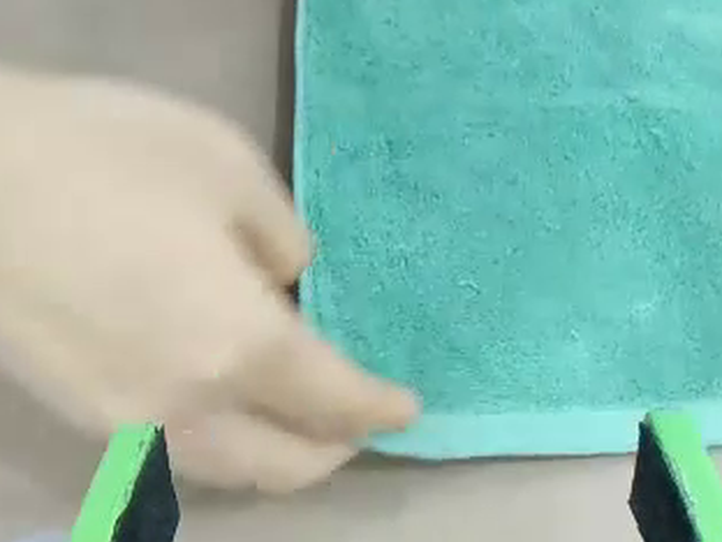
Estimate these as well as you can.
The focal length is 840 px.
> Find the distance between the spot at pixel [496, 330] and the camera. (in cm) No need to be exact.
32 centimetres
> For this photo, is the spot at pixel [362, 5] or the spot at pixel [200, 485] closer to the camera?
the spot at pixel [200, 485]
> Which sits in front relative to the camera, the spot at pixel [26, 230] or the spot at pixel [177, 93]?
the spot at pixel [26, 230]
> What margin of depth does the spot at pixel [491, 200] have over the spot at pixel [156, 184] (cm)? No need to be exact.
15 centimetres
